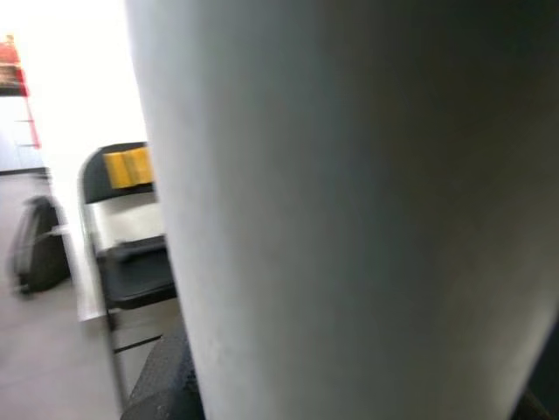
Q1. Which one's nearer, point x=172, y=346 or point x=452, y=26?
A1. point x=452, y=26

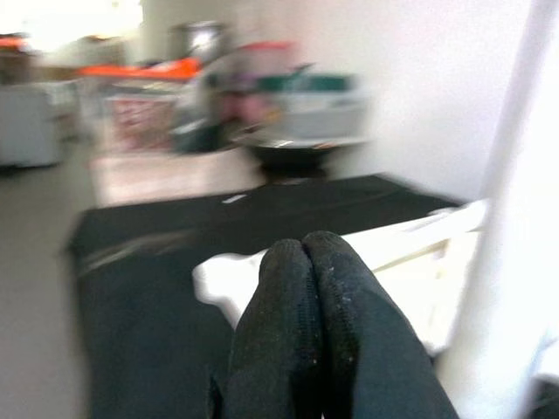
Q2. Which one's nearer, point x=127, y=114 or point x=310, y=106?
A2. point x=310, y=106

